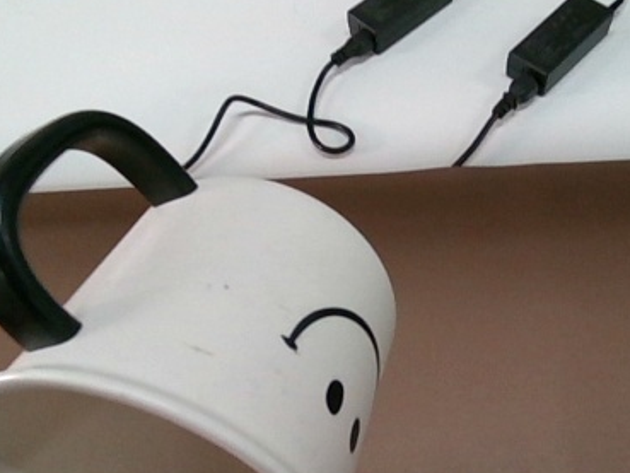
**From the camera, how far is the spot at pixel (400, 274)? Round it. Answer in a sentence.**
The estimated depth of the spot at pixel (400, 274) from the camera is 53 cm.

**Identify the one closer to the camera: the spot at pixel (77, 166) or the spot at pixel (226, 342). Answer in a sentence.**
Of the two, the spot at pixel (77, 166) and the spot at pixel (226, 342), the one nearest the camera is the spot at pixel (226, 342).

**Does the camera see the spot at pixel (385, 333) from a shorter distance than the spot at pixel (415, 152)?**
Yes.

